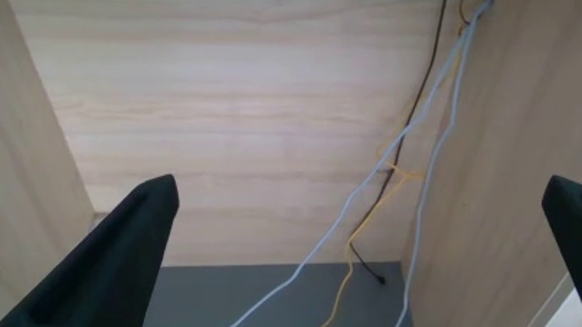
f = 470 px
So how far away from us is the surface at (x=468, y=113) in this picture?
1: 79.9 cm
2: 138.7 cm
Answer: 1
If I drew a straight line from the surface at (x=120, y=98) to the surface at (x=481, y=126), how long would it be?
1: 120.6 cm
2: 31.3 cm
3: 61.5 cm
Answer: 3
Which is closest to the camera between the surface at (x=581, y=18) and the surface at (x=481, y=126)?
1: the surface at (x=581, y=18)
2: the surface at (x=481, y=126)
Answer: 1
